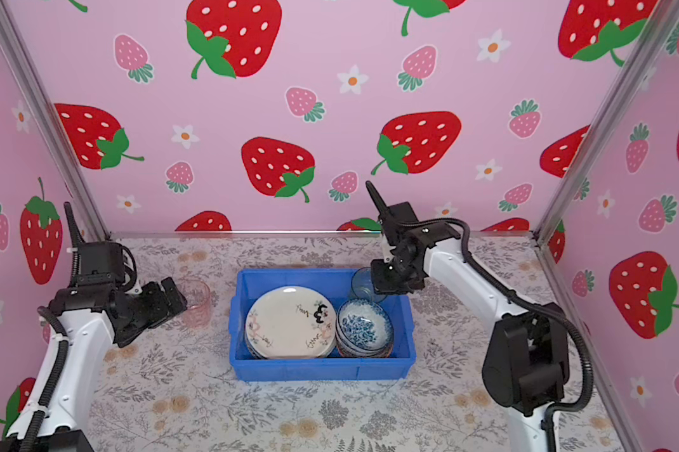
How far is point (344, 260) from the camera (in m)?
1.206
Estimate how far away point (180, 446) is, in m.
0.883
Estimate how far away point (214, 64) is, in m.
0.923
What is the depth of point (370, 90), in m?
0.972
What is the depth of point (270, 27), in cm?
87.9
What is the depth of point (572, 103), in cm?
99.1
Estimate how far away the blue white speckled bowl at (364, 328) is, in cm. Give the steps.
Endpoints: (334, 328), (393, 328)
Physical size ≈ 12.1 cm
Apparent size = 393 - 334 = 59 px
Focal length ≈ 460 px
Depth = focal length · physical size / apparent size = 460 · 12.1 / 59 = 94.3 cm
